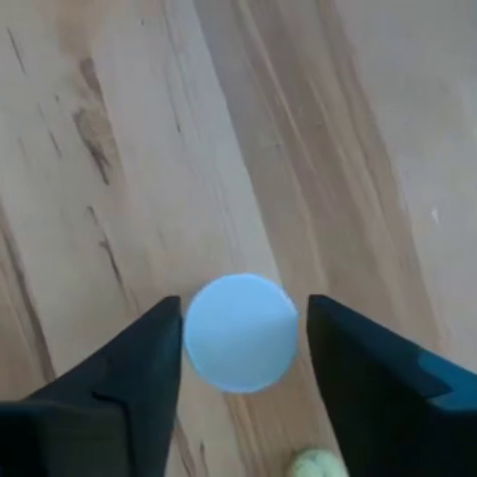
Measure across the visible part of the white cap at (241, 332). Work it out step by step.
True span ≈ 2.7 cm
Edges: (241, 274), (241, 392)
Apparent span = 392 - 274 = 118 px
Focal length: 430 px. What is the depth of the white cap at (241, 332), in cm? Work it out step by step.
Distance from the camera = focal length × true span / apparent span = 430 × 2.7 / 118 = 9.8 cm
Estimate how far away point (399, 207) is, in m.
0.162
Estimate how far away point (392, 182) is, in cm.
16.2
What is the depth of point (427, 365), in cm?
6.8
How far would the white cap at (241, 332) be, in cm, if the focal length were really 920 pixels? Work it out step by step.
Distance from the camera = focal length × true span / apparent span = 920 × 2.7 / 118 = 21.1 cm
